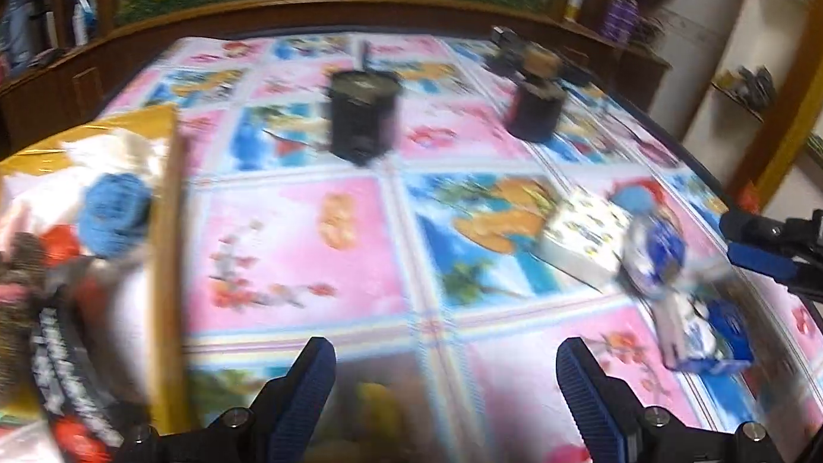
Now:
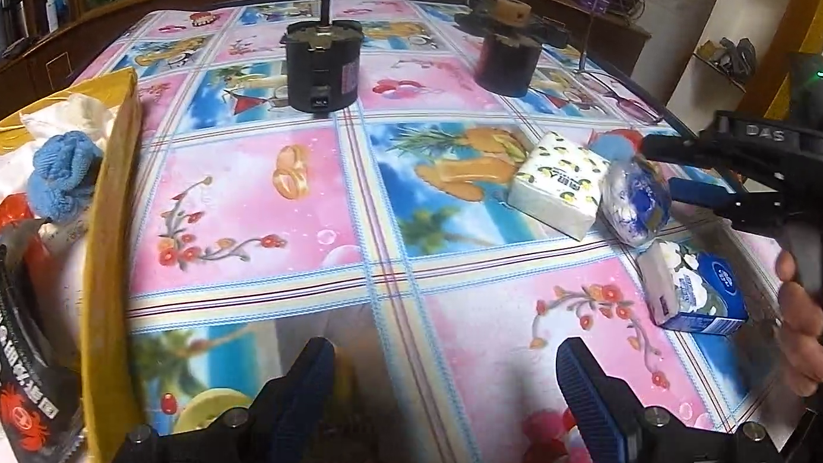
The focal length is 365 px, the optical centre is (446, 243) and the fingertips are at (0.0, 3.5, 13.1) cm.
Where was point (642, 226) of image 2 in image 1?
[658, 278]
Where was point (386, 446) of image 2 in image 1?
out of view
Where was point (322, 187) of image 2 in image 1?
[367, 239]
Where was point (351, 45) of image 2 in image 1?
[391, 98]
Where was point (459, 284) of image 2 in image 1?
[494, 334]
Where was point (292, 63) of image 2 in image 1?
[335, 113]
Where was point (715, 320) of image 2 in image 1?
[721, 363]
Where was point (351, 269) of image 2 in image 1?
[397, 318]
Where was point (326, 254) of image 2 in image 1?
[374, 304]
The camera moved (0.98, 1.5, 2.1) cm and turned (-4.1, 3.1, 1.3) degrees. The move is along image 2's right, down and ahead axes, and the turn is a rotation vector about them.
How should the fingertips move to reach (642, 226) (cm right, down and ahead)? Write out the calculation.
Same point in image 1: (658, 278)
Lens distortion: too large to triangulate
Depth by eye ≈ 19.3 cm
Right of the camera ≈ 11.6 cm
Down from the camera ≈ -1.0 cm
Offset = (right, down, depth) − fingertips = (11.6, -1.0, 19.3) − (0.0, 3.5, 13.1) = (11.6, -4.5, 6.2) cm
Between the fingers? no
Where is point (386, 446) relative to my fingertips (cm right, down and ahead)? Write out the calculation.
Same point in image 1: out of view, so can't triangulate
Depth by eye ≈ 12.0 cm
Right of the camera ≈ -2.2 cm
Down from the camera ≈ 7.6 cm
Offset = (right, down, depth) − fingertips = (-2.2, 7.6, 12.0) − (0.0, 3.5, 13.1) = (-2.2, 4.1, -1.1) cm
Between the fingers? no
